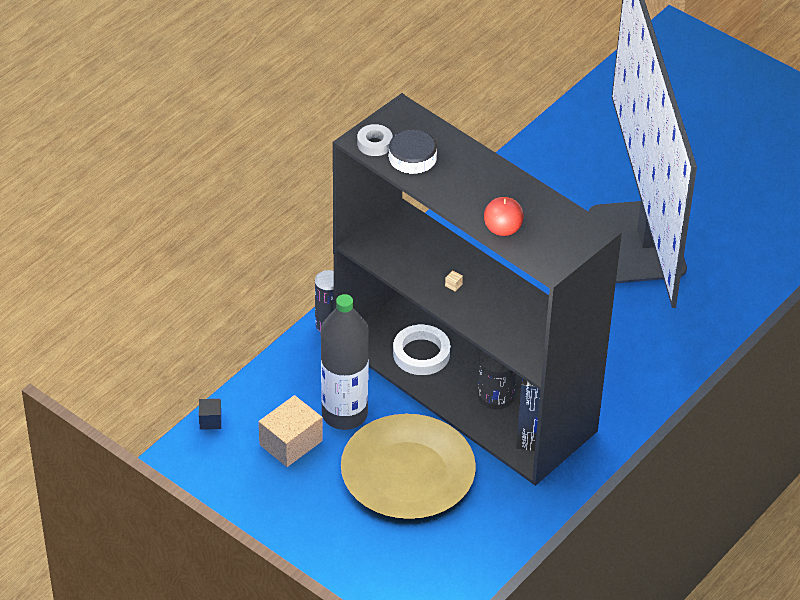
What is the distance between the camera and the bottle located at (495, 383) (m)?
~4.45m
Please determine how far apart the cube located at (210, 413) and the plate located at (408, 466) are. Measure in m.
~0.39m
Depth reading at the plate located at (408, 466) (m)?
~4.41m
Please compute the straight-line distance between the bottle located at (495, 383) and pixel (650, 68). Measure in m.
~0.68m
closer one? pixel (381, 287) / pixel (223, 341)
pixel (381, 287)
